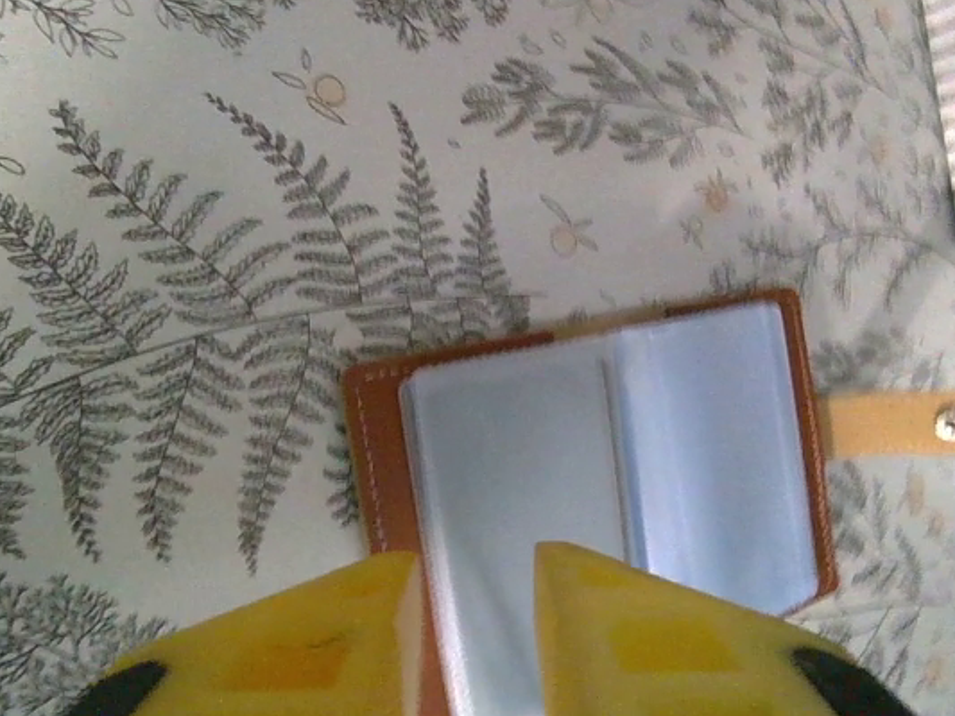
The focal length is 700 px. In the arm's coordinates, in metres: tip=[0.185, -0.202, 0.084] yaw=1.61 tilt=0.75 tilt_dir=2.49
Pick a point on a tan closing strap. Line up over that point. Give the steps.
Tan closing strap: pixel (946, 421)
Going straight down, the gripper lands at: (313, 510)
Gap right in the picture ~ 0.202 m
Gap up in the picture ~ 0.013 m
Picture right, in the arm's axes = (cos(yaw), sin(yaw)) = (cos(1.61), sin(1.61)) = (-0.039, 0.999)
Picture up, in the arm's axes = (-sin(yaw), cos(yaw)) = (-0.999, -0.039)
Move = gap right * picture right + gap up * picture up = 0.202 * (-0.039, 0.999) + 0.013 * (-0.999, -0.039) = (-0.021, 0.201) m
New position = tip + move = (0.185, -0.202) + (-0.021, 0.201) = (0.164, -0.001) m
Distance to move = sqrt((-0.021)**2 + 0.201**2) = 0.202 m
Lined up already (within 0.02 m)? 0.202 >= 0.02, so no
